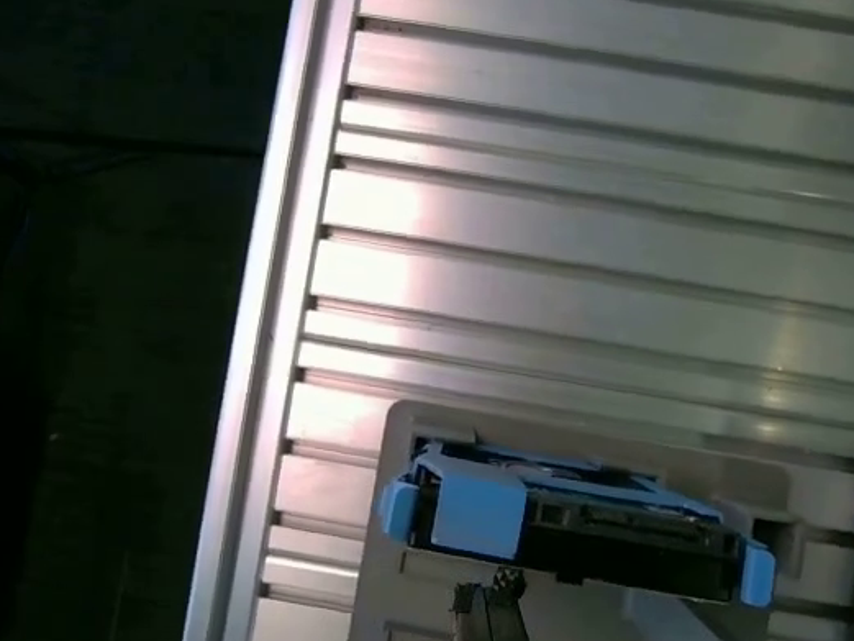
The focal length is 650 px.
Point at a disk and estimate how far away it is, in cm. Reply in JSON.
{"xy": [576, 525], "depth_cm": 19.8}
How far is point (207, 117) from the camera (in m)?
1.182
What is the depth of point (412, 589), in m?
0.339
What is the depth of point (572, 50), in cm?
35.5
